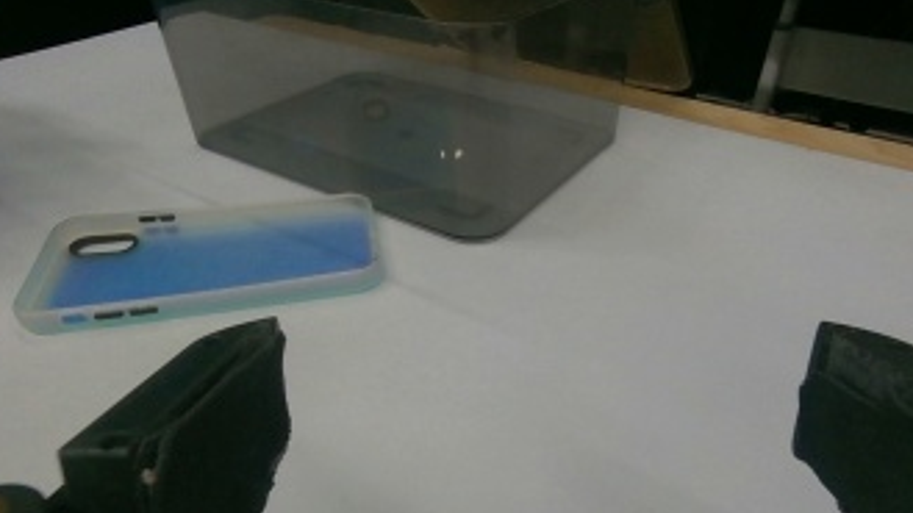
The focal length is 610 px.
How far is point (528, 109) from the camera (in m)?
0.269
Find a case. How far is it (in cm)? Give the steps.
Position in the image: (203, 262)
Endpoints: (27, 280), (377, 235)
Apparent size = √((377 - 27)² + (280 - 235)²) = 353 px
True size ≈ 15.4 cm
Depth = focal length · true size / apparent size = 610 · 15.4 / 353 = 26.6 cm
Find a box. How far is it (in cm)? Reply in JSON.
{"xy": [406, 98], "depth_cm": 25.8}
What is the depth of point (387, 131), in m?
0.275
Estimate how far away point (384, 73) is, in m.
0.257
